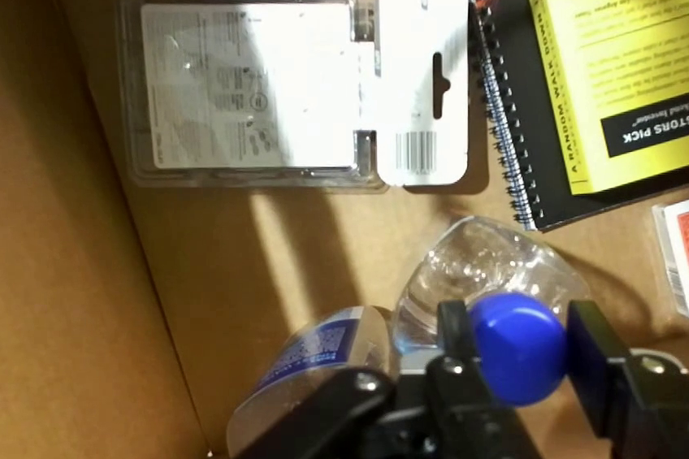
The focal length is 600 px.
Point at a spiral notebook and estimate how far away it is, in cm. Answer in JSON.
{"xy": [546, 206], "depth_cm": 32.6}
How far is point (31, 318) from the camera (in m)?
0.23
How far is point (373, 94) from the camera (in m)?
0.30
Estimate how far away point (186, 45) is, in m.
0.30
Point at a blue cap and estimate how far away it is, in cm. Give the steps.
Position in the image: (517, 328)
Opposite edges: (510, 292), (535, 402)
Span in pixels = √((535 − 510)² + (402 − 292)²) = 113 px
True span ≈ 3.1 cm
Distance = focal length × true span / span in pixels = 600 × 3.1 / 113 = 16.5 cm
